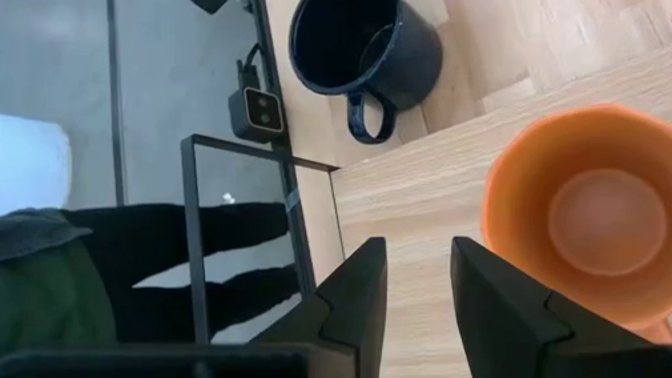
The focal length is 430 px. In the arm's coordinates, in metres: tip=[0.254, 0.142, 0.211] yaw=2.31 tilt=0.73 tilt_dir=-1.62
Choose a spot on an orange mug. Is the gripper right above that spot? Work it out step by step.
Orange mug: at (606, 225)
Going straight down, the gripper lands at: (553, 244)
Error right in the picture: about 0.026 m
Error up in the picture: about 0.010 m
Picture right, in the arm's axes = (cos(yaw), sin(yaw)) = (cos(2.31), sin(2.31)) = (-0.674, 0.739)
Picture up, in the arm's axes = (-sin(yaw), cos(yaw)) = (-0.739, -0.674)
Move = error right * picture right + error up * picture up = 0.026 * (-0.674, 0.739) + 0.010 * (-0.739, -0.674) = (-0.025, 0.012) m
Goal = tip + move = (0.254, 0.142) + (-0.025, 0.012) = (0.229, 0.154) m
Distance to move = sqrt((-0.025)^2 + 0.012^2) = 0.028 m
Lined up (within 0.02 m)? 0.028 >= 0.02, so no
